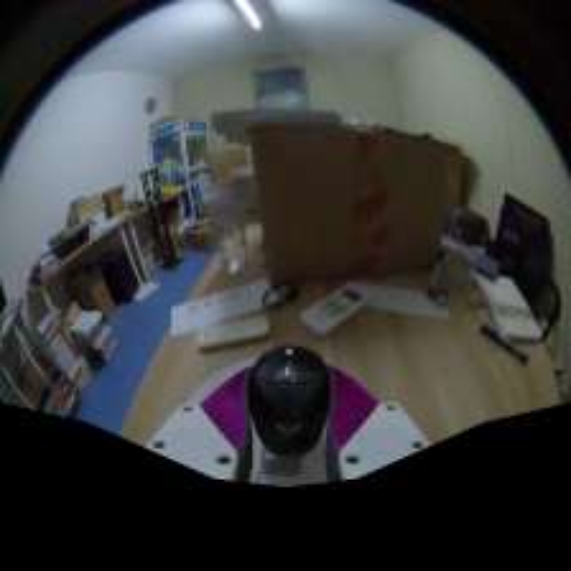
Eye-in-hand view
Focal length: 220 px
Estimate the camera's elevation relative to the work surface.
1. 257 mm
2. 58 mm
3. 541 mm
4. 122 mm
1. 257 mm
